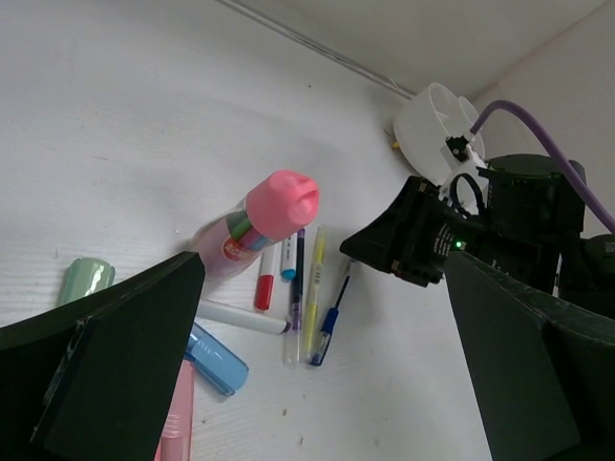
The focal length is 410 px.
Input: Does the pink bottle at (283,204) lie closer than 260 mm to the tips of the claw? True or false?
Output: True
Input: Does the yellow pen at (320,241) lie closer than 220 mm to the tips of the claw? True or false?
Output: False
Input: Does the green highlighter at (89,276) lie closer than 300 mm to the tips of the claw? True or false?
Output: True
